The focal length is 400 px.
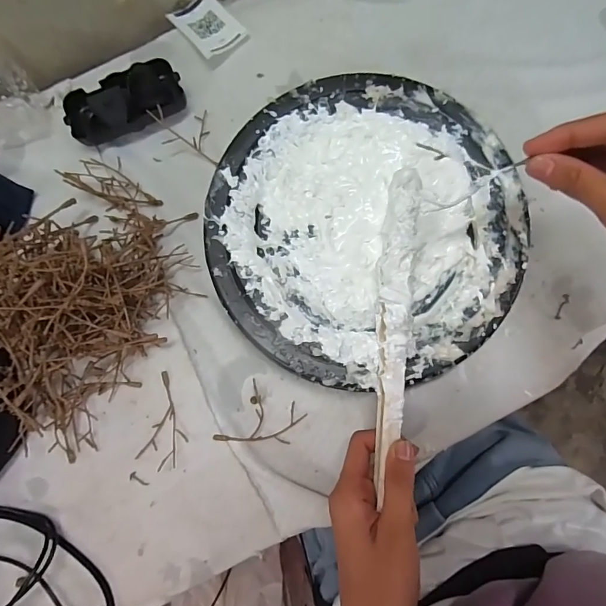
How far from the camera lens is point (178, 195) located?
39.6 centimetres

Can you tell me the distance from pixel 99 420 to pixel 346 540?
0.244m

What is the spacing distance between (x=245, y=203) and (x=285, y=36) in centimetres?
19.6

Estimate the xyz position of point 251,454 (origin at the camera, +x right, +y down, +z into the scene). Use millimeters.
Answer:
(-45, 133, 353)

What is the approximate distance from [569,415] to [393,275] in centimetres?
101.2

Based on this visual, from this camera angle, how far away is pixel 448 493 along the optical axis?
16.83 inches

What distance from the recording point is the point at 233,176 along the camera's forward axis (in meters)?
0.354

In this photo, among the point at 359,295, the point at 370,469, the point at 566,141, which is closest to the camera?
the point at 566,141

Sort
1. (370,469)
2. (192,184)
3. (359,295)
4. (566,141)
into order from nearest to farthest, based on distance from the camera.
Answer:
1. (566,141)
2. (370,469)
3. (359,295)
4. (192,184)

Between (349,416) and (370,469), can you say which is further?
(349,416)

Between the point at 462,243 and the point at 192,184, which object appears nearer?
the point at 462,243

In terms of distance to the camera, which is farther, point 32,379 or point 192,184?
point 192,184

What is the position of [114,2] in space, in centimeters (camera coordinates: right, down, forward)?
(-18.3, -29.4, 40.5)

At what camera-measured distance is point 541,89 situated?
1.336 ft

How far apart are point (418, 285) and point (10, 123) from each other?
41.8 cm

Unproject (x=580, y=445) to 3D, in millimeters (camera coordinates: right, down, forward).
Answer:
(739, 379, 1019)

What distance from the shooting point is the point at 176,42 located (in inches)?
16.27

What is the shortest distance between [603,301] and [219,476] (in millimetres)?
390

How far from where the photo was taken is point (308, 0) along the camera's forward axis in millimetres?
420

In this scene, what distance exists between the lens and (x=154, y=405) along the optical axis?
14.70 inches

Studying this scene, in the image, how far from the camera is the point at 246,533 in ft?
1.163

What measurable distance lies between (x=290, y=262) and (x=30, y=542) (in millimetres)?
330

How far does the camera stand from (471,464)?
1.463 feet
